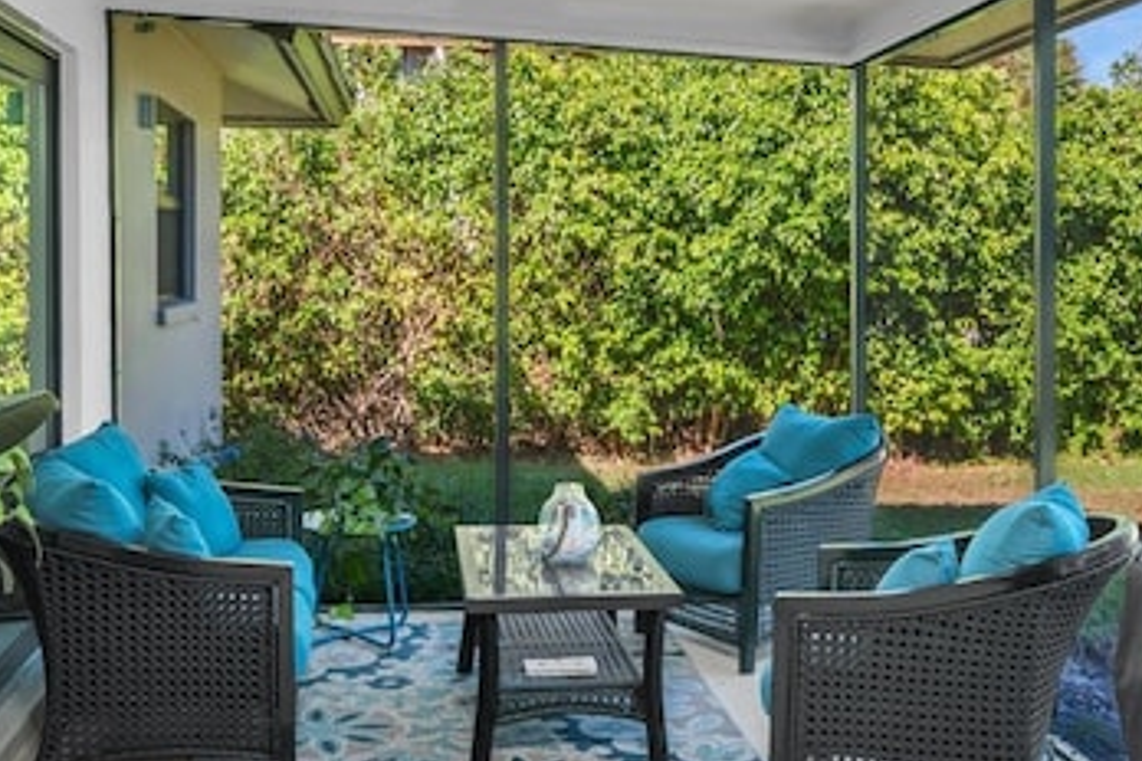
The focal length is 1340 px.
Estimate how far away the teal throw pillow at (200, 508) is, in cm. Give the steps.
Edges: (152, 469), (237, 553)
Actual size ≈ 37.4 cm
Apparent size = √((237 − 152)² + (553 − 469)²) = 120 px
Distance = focal length × actual size ÷ apparent size = 1340 × 37.4 ÷ 120 = 417.6 cm
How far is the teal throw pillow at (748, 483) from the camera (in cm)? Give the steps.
Edges: (710, 521), (775, 461)
Actual size ≈ 33.6 cm
Apparent size = √((775 − 710)² + (521 − 461)²) = 88 px
Distance = focal length × actual size ÷ apparent size = 1340 × 33.6 ÷ 88 = 511.6 cm
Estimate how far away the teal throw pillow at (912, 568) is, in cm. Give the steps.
Edges: (875, 585), (959, 566)
Actual size ≈ 21.8 cm
Apparent size = √((959 − 875)² + (585 − 566)²) = 86 px
Distance = focal length × actual size ÷ apparent size = 1340 × 21.8 ÷ 86 = 339.7 cm
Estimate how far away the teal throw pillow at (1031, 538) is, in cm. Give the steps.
Edges: (958, 566), (1089, 524)
Actual size ≈ 33.3 cm
Apparent size = √((1089 − 958)² + (566 − 524)²) = 138 px
Distance = focal length × actual size ÷ apparent size = 1340 × 33.3 ÷ 138 = 323.3 cm
